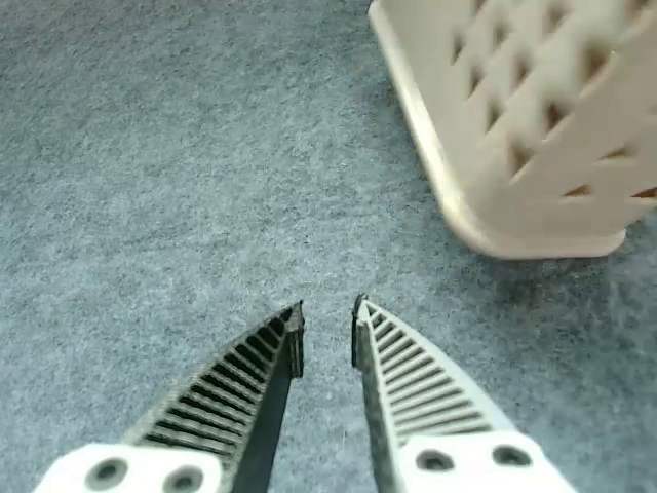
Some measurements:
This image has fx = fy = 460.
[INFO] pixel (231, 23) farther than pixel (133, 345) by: 8.9 cm
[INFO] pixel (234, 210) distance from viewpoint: 22.3 cm
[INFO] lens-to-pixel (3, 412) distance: 20.7 cm
